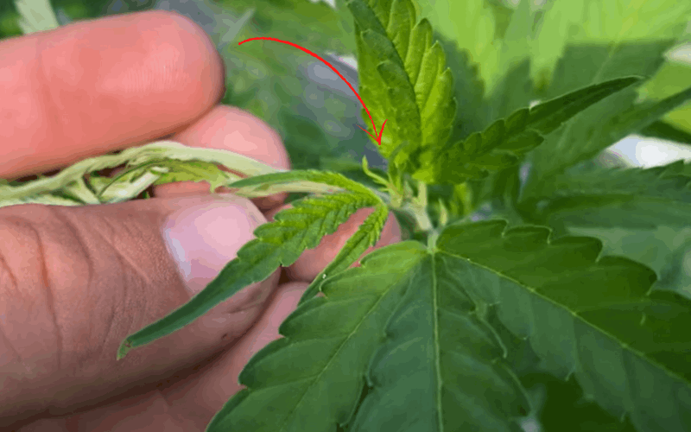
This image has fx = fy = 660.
> What depth would a depth sensor at the camera report for the surface at (417, 88)?
80 mm
> I need to know: is the green leaflet @ (260, 257) over 200 mm from the camera?
no
> Which is further off, the surface at (575, 134) or the surface at (388, 63)?
the surface at (575, 134)
> depth from camera for the surface at (175, 350)
96 mm
> How far are the surface at (575, 134) and the green leaflet @ (260, 257) from each other?
57 mm
